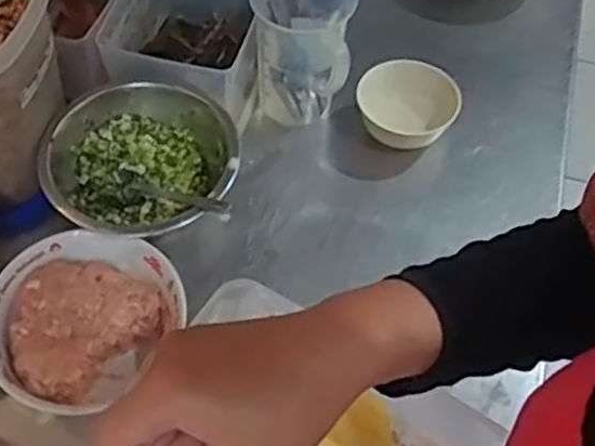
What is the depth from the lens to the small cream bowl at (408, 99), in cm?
69.9
